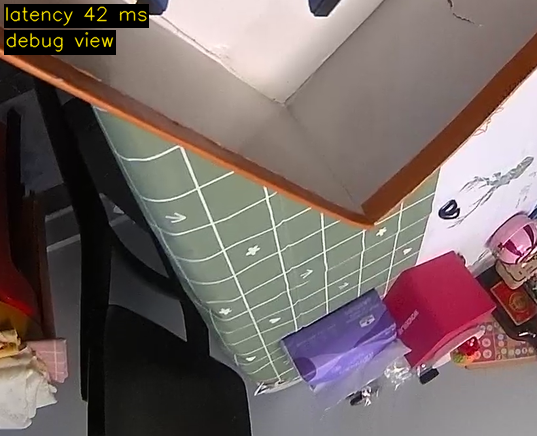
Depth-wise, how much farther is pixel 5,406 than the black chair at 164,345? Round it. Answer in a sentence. That's about 5 inches.
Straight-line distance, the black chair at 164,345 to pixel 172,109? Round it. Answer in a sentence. It comes to 19 inches.
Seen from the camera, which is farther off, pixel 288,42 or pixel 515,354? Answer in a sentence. I'd go with pixel 515,354.
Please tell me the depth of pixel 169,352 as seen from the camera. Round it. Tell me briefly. 24 inches or so.
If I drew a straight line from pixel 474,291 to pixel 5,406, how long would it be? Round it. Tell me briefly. Roughly 31 inches.
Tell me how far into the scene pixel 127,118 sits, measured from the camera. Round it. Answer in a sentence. Pixel 127,118 sits about 6 inches away.
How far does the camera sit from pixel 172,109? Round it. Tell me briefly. Somewhere near 7 inches.
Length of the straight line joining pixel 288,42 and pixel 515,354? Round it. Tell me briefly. Estimated: 35 inches.
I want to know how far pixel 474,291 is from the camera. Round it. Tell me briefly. Somewhere near 27 inches.
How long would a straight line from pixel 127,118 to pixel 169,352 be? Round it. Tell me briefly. roughly 20 inches
